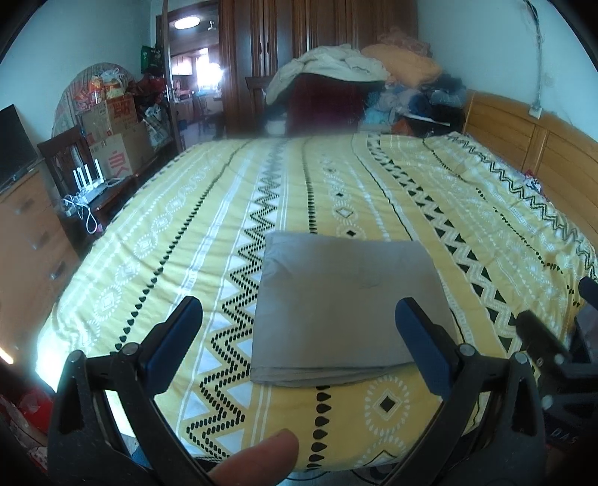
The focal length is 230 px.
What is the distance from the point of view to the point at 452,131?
1260 millimetres

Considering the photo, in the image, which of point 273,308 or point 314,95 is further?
point 314,95

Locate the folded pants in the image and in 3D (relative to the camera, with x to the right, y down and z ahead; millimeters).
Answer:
[348,299], at (83, 98, 346)

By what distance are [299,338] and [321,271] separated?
13.2cm

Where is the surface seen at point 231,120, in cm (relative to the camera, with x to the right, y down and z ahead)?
(-60.9, -110.8, 192.6)

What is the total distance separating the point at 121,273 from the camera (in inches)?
16.32

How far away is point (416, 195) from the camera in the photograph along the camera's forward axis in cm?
73.7

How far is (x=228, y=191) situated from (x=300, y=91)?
1.11 meters

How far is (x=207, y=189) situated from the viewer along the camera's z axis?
0.73 metres

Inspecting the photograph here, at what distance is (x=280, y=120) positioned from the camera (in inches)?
62.62

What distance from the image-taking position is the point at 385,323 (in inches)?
12.09

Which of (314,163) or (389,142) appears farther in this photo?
(389,142)

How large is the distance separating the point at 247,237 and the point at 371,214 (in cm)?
35.4

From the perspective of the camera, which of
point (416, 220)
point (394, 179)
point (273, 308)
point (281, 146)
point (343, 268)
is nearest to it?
point (273, 308)

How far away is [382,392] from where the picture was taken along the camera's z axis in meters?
0.25

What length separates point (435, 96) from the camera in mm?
1189

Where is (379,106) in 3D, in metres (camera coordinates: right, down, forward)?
(0.659, -1.029, 1.505)

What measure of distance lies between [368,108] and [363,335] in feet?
5.77
